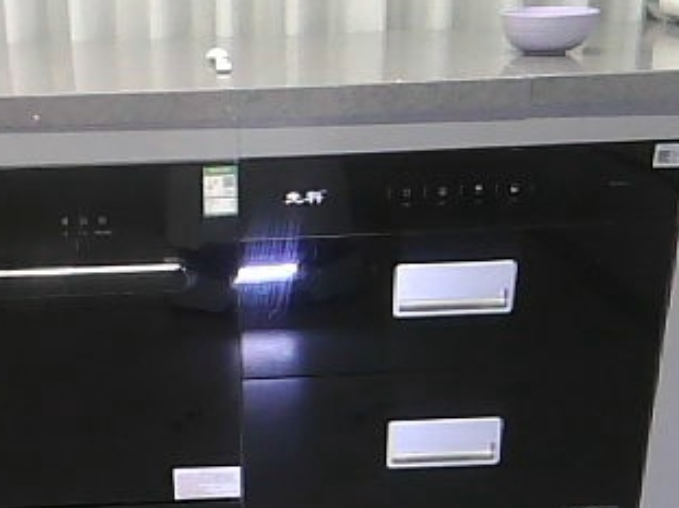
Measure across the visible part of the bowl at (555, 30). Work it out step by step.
Actual span ~ 12.3 cm
Edges: (505, 32), (595, 29)
Span in the image = sqrt((595 - 505)**2 + (32 - 29)**2) = 90 px
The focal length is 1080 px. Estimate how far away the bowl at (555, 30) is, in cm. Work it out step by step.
Distance = focal length * actual span / span in the image = 1080 * 12.3 / 90 = 147.6 cm
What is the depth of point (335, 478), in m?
1.532
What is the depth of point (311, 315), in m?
1.431
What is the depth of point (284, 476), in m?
1.531
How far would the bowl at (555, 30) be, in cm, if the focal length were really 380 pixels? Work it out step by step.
Distance = focal length * actual span / span in the image = 380 * 12.3 / 90 = 51.9 cm
